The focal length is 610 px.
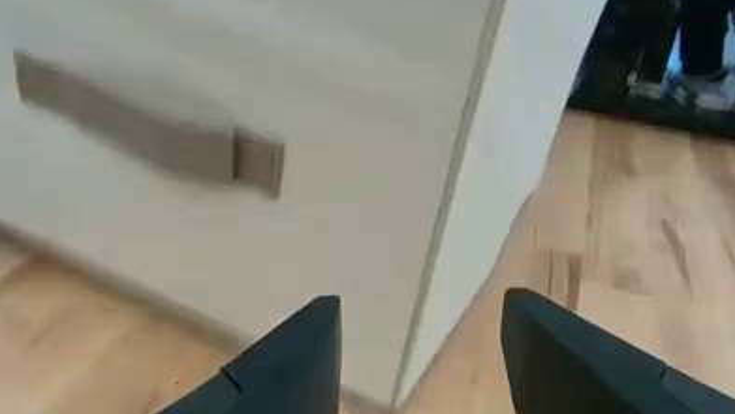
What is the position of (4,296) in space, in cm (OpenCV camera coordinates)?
(-19.5, 4.8, 32.3)

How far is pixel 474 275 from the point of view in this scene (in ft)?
1.082

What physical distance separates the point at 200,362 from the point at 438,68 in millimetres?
190

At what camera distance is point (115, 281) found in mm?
332

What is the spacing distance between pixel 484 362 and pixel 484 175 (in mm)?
122

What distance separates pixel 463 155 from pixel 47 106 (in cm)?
20.6

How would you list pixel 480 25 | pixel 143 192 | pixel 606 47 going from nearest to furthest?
pixel 480 25 < pixel 143 192 < pixel 606 47

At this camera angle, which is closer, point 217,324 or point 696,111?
point 217,324

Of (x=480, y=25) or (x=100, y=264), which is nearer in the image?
(x=480, y=25)

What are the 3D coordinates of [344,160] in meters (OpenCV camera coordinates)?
(-0.009, -0.017, 0.227)

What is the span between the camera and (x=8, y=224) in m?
0.354

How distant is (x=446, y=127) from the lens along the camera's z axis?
205 millimetres

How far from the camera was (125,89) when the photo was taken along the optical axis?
0.861 ft

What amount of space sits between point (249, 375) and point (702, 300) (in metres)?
0.400

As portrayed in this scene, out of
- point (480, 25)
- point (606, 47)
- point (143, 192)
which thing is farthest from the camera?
point (606, 47)

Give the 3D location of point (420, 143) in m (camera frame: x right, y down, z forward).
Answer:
(0.018, -0.022, 0.211)

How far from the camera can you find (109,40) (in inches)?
10.04

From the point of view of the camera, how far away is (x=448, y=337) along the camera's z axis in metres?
0.337

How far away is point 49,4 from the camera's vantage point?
0.263m

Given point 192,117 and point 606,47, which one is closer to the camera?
point 192,117

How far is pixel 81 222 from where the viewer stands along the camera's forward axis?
32.0 cm

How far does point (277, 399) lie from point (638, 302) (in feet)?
1.208
